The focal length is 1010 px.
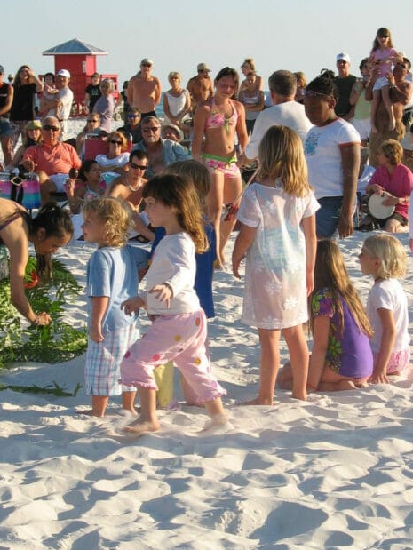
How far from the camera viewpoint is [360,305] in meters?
5.60

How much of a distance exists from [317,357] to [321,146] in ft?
4.79

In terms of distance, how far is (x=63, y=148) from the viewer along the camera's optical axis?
11636 millimetres

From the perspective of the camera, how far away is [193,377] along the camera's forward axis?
4942 mm

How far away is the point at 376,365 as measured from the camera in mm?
5751

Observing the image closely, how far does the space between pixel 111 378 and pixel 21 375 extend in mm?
1029

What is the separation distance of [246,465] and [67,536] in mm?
1050

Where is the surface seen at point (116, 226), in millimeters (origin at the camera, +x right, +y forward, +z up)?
(-450, 5059, 245)

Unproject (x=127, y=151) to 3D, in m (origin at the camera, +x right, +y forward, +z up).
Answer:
(-0.91, 11.55, 1.42)

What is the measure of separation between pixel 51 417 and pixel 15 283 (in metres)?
0.84

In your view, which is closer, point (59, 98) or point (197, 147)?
point (197, 147)

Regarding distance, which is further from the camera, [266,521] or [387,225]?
[387,225]

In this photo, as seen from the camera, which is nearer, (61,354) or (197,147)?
(61,354)

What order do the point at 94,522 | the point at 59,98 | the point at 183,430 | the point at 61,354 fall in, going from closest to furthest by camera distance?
1. the point at 94,522
2. the point at 183,430
3. the point at 61,354
4. the point at 59,98

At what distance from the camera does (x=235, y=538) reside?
367cm

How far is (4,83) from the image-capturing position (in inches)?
558

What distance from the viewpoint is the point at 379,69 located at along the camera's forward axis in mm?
12766

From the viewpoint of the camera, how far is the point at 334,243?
18.8ft

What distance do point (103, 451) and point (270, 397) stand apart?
1103 mm

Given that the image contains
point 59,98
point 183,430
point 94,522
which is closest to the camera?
point 94,522

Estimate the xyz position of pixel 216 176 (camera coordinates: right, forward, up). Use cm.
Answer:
(9, 885, 87)

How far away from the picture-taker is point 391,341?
568 centimetres

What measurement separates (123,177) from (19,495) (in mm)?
6151
